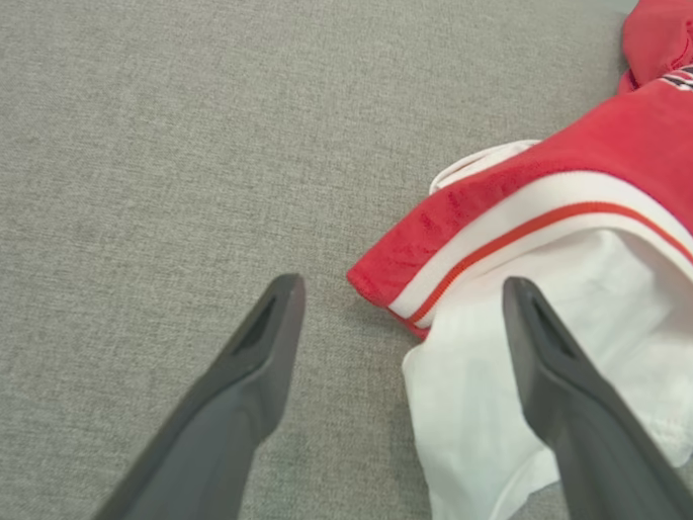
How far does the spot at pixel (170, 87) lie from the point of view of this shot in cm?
23cm

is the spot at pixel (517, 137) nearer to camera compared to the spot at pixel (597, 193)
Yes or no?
no

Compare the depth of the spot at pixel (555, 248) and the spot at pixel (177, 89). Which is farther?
the spot at pixel (177, 89)

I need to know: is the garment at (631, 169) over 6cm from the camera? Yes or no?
yes

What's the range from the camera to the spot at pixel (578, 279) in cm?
12cm

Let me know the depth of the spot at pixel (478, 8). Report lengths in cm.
32cm

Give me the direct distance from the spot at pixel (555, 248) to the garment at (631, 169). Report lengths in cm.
4cm

